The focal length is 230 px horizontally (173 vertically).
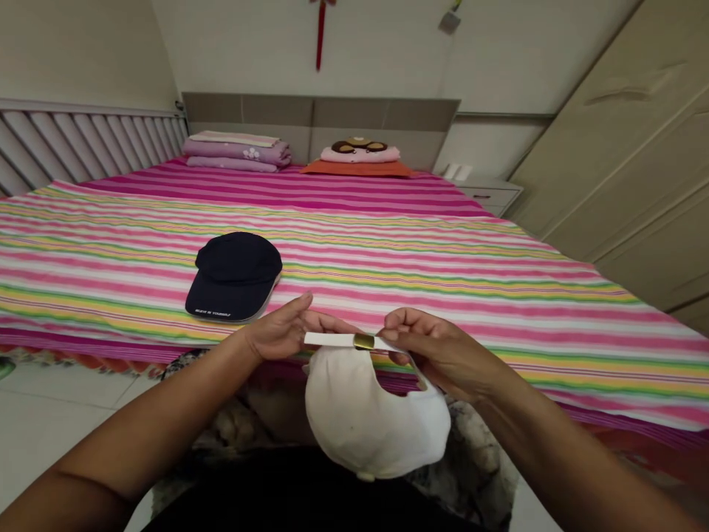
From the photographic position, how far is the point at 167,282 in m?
0.442

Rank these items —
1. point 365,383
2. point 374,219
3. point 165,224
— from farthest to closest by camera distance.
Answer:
point 374,219 → point 165,224 → point 365,383

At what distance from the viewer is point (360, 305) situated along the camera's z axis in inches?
19.97

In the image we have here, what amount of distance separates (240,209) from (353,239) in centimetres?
49.5

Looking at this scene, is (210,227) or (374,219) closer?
(210,227)

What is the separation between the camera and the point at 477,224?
101.1 centimetres

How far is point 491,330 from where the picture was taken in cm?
51.9

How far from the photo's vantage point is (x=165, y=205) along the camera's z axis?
2.593 ft

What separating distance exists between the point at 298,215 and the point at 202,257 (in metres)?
0.526

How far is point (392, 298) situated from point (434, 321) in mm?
289

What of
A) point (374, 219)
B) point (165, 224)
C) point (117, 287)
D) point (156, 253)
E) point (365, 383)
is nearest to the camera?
point (365, 383)

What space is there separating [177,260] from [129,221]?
381 mm

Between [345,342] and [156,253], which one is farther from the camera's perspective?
[156,253]

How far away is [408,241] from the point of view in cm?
80.2

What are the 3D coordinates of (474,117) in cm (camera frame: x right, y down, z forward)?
(76.7, -131.5, 180.1)

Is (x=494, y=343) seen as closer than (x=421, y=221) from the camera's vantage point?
Yes

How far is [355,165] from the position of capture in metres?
1.631

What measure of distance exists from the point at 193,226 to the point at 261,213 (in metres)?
0.266

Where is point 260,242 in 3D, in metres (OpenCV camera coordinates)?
(-0.189, -0.063, 0.441)

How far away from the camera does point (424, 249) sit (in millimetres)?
771

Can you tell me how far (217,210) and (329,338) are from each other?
0.853 metres

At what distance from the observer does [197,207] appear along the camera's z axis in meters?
0.810

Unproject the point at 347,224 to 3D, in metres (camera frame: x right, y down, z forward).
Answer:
(-0.031, -0.199, 0.856)
